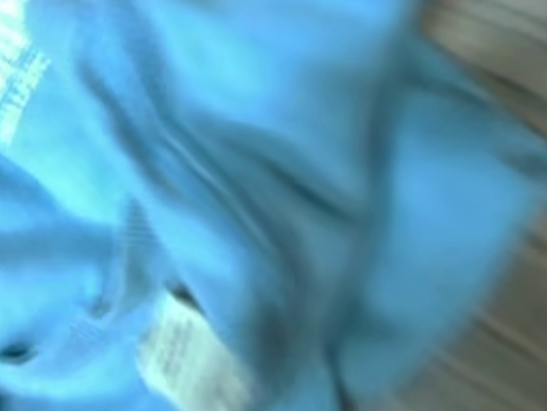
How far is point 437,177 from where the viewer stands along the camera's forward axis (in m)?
0.158

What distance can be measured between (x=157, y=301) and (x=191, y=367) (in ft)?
0.064

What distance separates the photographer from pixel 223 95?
0.137m

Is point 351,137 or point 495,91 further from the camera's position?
point 495,91

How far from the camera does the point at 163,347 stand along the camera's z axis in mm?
156

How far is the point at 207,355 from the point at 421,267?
2.30 inches

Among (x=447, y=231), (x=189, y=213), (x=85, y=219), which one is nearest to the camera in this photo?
(x=189, y=213)

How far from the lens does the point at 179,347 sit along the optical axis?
0.496ft

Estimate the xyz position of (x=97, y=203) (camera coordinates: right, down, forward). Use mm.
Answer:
(-49, 0, 182)

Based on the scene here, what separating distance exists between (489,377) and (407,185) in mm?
67

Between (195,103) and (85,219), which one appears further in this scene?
(85,219)

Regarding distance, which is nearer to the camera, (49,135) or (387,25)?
(387,25)

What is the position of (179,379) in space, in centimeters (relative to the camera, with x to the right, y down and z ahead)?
(-2.2, 4.1, 15.2)

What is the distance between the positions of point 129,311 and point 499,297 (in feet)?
0.334

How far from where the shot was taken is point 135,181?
134 mm

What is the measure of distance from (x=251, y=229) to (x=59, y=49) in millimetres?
55

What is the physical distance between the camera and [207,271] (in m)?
0.133

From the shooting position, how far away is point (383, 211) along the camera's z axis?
161 millimetres

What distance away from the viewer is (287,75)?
137 mm

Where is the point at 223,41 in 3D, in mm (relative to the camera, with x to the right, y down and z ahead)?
(-10, -34, 135)

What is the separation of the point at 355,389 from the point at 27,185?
0.352ft

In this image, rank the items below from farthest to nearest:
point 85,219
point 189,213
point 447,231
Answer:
point 85,219
point 447,231
point 189,213

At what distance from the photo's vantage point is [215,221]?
134 mm
